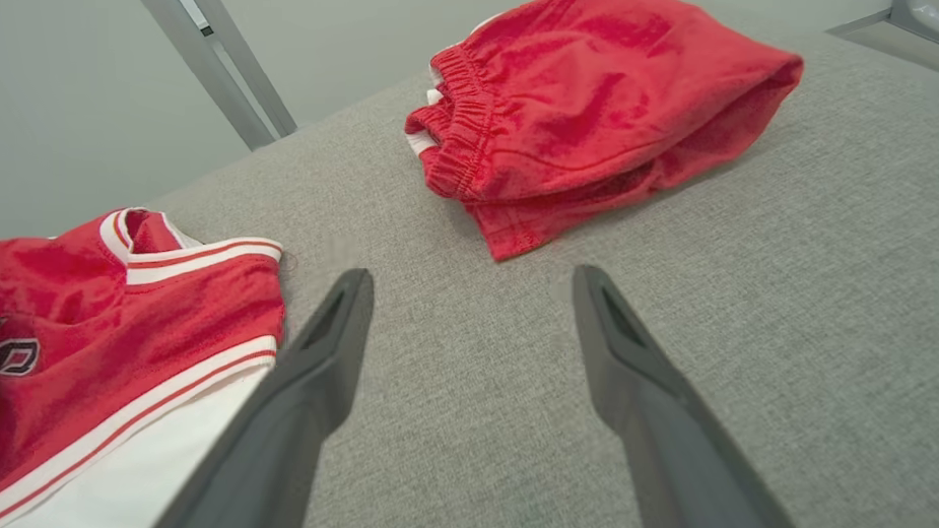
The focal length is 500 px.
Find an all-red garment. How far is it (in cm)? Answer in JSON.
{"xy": [605, 94], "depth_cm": 22.3}
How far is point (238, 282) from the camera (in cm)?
23.8
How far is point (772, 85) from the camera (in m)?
0.206
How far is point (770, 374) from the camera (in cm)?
16.2
